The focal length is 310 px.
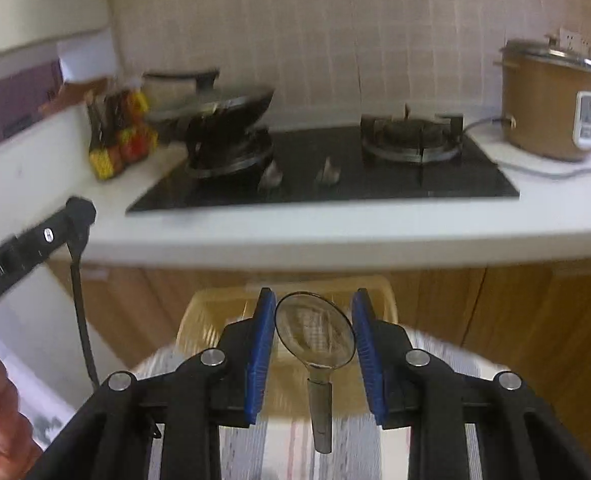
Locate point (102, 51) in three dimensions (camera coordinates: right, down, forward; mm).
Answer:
(-704, -655, 801)

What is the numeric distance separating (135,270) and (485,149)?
74.4cm

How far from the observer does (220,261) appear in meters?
0.457

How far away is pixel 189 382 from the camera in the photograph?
7.1 cm

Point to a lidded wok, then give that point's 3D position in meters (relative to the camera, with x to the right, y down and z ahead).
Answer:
[226,98], at (-0.132, -0.262, 0.531)

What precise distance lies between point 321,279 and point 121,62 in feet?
3.388

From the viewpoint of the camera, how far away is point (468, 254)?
1.185 ft

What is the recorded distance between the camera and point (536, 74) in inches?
16.05

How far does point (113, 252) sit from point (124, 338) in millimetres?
396

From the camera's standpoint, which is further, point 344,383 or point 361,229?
point 361,229

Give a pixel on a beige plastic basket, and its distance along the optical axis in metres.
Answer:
(211, 310), 0.295 metres

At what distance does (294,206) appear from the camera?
1.543 ft

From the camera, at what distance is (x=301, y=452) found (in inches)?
10.87

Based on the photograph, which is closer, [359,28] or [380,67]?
[359,28]

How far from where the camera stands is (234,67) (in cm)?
82.3

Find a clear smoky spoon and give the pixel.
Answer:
[316,332]

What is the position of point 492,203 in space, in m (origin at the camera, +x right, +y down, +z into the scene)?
(0.287, -0.051, 0.389)

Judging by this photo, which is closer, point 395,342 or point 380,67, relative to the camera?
point 395,342

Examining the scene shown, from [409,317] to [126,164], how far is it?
867 millimetres

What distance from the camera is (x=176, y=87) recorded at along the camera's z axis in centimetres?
88.9

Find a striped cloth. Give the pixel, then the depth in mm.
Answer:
(297, 477), 253 mm

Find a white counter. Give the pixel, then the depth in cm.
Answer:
(368, 225), 40.1 cm

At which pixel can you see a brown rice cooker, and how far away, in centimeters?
(550,108), 42.1 centimeters
